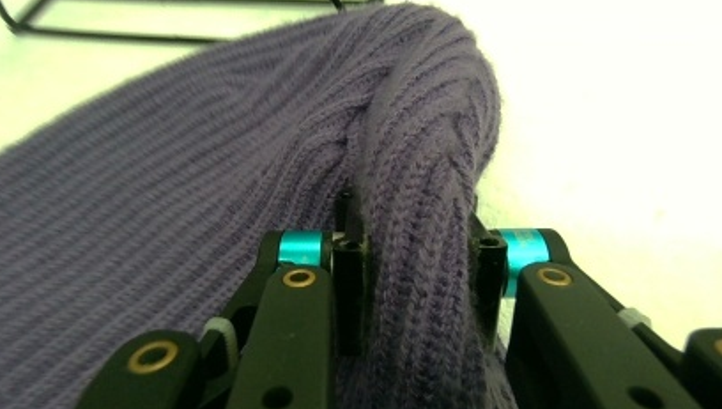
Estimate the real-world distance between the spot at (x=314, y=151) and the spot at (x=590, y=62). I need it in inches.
5.0 in.
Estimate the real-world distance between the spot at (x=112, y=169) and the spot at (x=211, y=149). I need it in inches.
1.3 in.
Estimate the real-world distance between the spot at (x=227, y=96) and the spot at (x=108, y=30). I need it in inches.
4.5 in.
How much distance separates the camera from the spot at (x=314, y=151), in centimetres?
10.6 cm.
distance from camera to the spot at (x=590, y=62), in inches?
6.2 in.
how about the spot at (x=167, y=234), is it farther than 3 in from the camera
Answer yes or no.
Yes.
